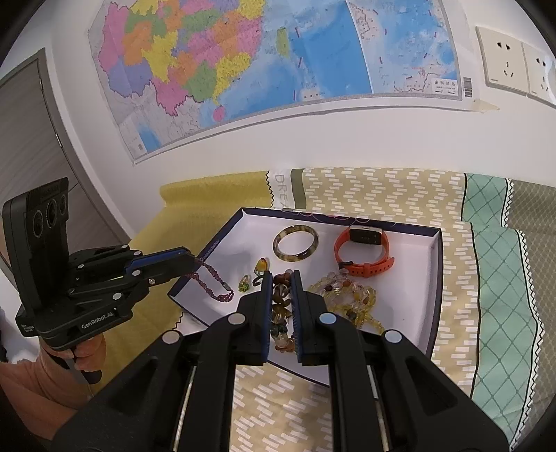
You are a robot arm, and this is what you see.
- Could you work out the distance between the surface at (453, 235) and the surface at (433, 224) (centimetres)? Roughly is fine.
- 3 centimetres
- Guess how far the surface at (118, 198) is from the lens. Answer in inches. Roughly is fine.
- 40 inches
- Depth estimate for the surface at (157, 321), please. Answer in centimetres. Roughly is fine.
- 25 centimetres
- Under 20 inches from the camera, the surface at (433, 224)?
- Yep
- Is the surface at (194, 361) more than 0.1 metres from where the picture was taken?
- Nope
